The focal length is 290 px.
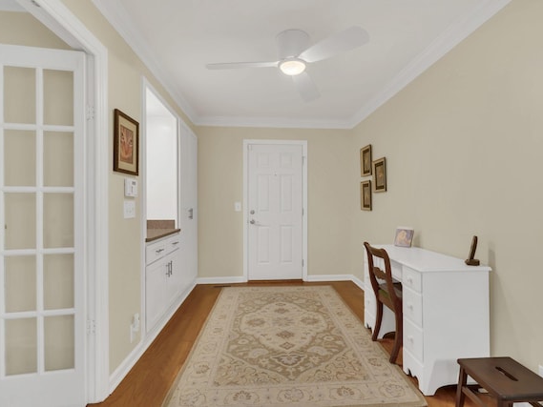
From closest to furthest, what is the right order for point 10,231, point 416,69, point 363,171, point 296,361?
point 10,231 < point 296,361 < point 416,69 < point 363,171

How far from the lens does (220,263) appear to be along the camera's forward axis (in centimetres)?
435

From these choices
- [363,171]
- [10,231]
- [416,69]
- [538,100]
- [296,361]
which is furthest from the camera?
[363,171]

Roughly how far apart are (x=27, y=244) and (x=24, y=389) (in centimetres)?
82

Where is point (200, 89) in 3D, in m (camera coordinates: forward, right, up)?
(3.23, -0.78, 1.27)

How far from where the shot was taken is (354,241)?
14.0 ft

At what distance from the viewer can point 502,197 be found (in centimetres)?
167

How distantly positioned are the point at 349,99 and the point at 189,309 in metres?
3.12

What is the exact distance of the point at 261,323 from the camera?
9.37ft

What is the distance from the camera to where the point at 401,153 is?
2.87 metres

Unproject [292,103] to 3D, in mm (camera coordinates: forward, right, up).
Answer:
(3618, 271, 1264)

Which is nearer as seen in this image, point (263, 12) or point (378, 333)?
point (263, 12)

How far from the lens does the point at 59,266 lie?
1.75 m

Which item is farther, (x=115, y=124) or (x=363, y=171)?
(x=363, y=171)

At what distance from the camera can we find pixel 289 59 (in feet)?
6.83

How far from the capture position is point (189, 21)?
2040 millimetres

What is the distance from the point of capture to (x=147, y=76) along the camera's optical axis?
254cm

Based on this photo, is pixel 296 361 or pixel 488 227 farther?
pixel 296 361

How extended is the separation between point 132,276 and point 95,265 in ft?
1.61

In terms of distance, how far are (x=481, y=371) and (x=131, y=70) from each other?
9.57 feet

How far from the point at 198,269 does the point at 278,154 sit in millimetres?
2087

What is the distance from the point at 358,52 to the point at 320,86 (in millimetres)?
724

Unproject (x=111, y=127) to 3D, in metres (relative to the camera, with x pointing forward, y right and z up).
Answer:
(1.93, -1.04, 0.50)
